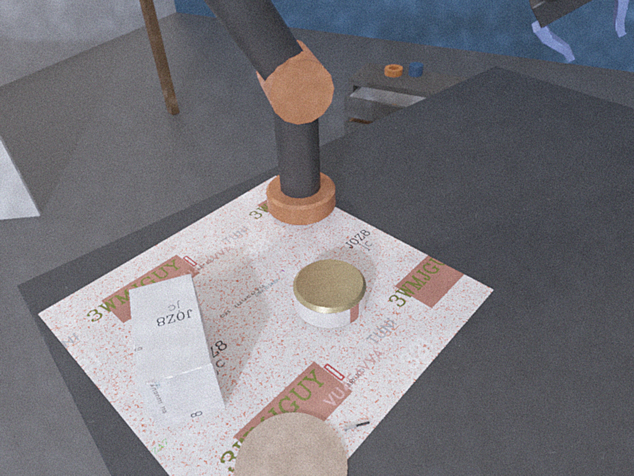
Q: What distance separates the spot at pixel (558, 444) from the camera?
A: Approximately 0.428 metres.
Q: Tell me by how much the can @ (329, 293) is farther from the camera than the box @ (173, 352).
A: Approximately 0.101 metres.
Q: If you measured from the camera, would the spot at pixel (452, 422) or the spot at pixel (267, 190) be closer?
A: The spot at pixel (452, 422).
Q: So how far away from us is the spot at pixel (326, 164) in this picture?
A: Approximately 0.799 metres.
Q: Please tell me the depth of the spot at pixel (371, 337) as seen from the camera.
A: Approximately 0.523 metres.
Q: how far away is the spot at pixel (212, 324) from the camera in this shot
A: Approximately 0.545 metres.
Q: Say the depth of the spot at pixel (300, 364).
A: Approximately 0.500 metres.
